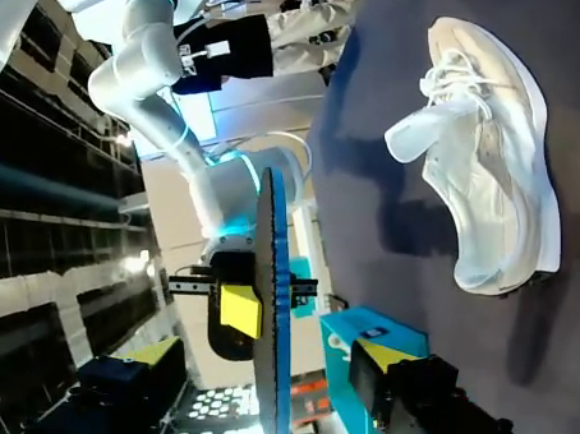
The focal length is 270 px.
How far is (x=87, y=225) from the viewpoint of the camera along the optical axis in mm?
3878

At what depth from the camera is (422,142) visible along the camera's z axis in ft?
0.70

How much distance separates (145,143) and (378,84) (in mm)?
1898

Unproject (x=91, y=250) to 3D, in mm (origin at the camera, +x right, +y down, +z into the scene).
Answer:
(-3564, 542, 3887)

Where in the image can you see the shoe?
(495,183)

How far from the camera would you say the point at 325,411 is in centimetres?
359.4

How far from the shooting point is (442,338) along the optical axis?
0.38 meters

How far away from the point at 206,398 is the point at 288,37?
7326mm

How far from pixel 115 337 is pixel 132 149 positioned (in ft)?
14.17

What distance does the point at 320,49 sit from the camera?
1.46 meters

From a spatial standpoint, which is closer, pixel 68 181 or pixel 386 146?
pixel 386 146

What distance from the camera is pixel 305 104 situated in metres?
2.23

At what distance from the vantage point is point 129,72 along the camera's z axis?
37.6 centimetres

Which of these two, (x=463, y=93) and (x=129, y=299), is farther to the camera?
(x=129, y=299)

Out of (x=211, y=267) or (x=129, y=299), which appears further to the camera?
(x=129, y=299)

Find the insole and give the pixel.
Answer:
(271, 350)

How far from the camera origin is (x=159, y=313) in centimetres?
576.9

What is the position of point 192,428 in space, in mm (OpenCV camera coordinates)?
(-2364, 5266, 4899)

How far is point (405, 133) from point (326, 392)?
4.39 meters
